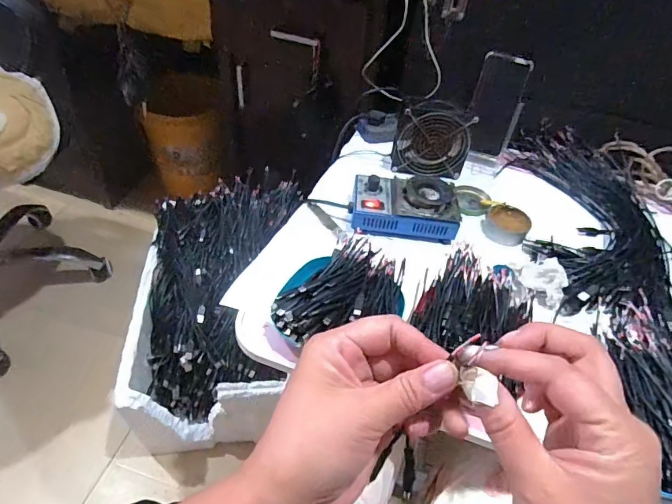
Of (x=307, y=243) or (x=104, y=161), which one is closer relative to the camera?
(x=307, y=243)

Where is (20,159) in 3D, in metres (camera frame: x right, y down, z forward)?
(-0.557, -0.164, 0.785)

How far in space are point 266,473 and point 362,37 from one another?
0.763 m

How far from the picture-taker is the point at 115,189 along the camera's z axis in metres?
1.385

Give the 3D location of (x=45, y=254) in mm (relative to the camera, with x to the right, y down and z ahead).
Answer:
(-685, 5, 1051)

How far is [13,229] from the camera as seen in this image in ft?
3.717

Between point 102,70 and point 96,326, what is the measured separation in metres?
0.674

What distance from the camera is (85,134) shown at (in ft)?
3.988

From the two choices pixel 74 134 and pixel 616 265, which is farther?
pixel 74 134

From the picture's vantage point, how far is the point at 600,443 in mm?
199

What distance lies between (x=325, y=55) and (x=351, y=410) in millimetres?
762

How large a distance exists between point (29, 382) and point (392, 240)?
3.216 feet

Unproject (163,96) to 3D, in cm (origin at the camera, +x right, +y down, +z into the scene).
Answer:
(-43.2, -39.0, 111.4)

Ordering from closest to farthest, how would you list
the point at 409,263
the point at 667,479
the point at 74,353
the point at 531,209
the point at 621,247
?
the point at 667,479 < the point at 409,263 < the point at 621,247 < the point at 531,209 < the point at 74,353

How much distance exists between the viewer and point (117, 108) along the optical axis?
126.0 cm

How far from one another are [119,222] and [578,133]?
4.278ft

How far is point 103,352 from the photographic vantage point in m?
1.201

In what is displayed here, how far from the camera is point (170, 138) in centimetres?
127.4

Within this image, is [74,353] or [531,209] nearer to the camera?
[531,209]

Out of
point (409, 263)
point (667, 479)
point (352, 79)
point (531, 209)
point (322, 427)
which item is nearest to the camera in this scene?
point (322, 427)

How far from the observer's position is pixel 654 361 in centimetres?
46.2

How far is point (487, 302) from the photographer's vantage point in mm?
503

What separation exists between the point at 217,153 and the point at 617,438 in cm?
117.3
